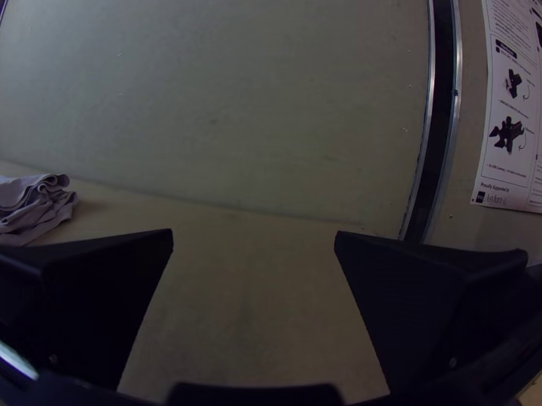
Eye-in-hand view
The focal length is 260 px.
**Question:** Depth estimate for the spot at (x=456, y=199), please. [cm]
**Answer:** 57.2 centimetres

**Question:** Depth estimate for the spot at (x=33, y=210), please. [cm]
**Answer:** 29.7 centimetres

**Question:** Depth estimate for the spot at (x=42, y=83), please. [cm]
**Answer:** 47.7 centimetres

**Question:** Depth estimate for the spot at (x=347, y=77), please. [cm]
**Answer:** 50.0 centimetres

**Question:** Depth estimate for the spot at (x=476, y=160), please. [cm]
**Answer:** 53.9 centimetres

